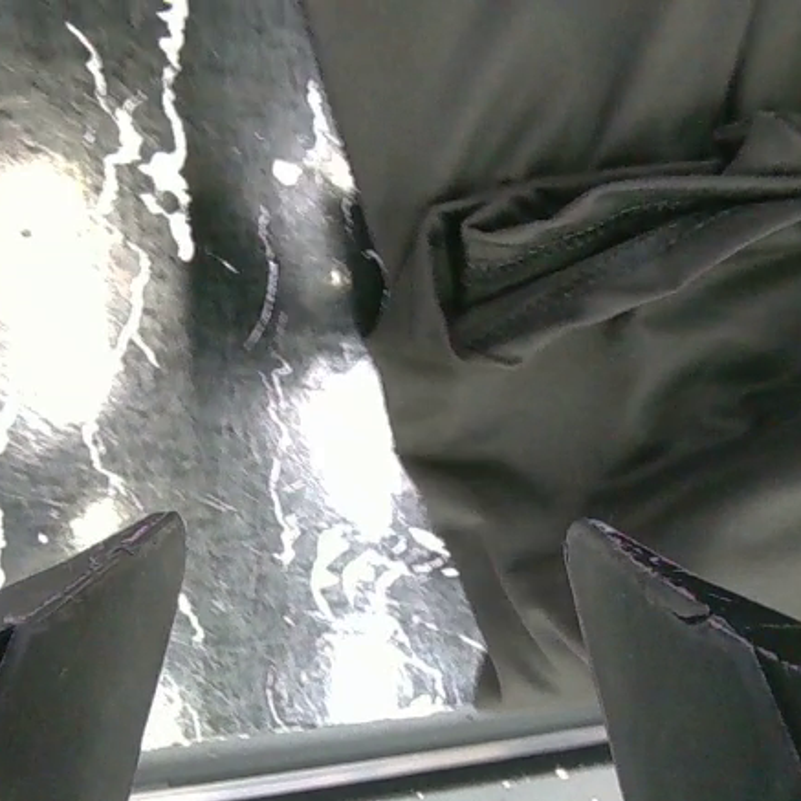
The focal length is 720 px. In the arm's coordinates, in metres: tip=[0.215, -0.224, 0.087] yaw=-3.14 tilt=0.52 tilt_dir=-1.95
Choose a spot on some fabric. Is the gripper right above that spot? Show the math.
Fabric: at (669, 224)
Where the gripper would land: (326, 414)
Gap right in the picture ~ 0.095 m
Gap up in the picture ~ 0.059 m
Picture right, in the arm's axes = (cos(yaw), sin(yaw)) = (cos(-3.14), sin(-3.14)) = (-1.000, -0.002)
Picture up, in the arm's axes = (-sin(yaw), cos(yaw)) = (0.002, -1.000)
Move = gap right * picture right + gap up * picture up = 0.095 * (-1.000, -0.002) + 0.059 * (0.002, -1.000) = (-0.095, -0.059) m
Goal = tip + move = (0.215, -0.224) + (-0.095, -0.059) = (0.120, -0.283) m
Length of the move = sqrt((-0.095)**2 + (-0.059)**2) = 0.112 m
Lined up (within 0.02 m)? 0.112 >= 0.02, so no
